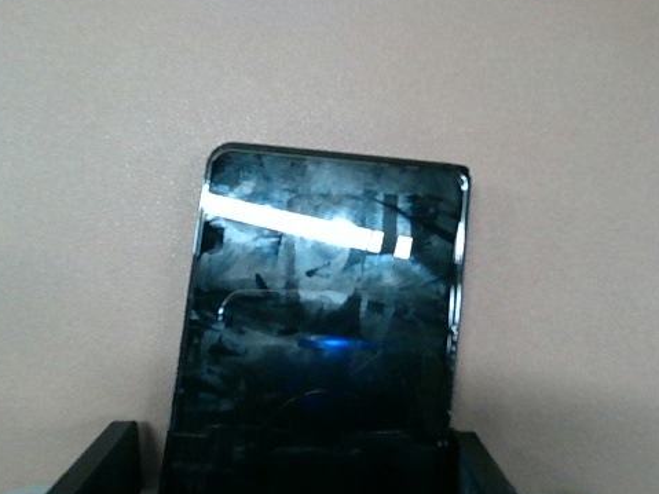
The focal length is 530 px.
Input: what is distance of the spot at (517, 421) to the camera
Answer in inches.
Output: 5.8 in.
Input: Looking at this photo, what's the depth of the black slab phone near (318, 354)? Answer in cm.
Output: 13.7 cm.
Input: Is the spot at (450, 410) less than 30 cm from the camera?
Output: Yep.
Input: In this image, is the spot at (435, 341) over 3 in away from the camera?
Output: Yep.
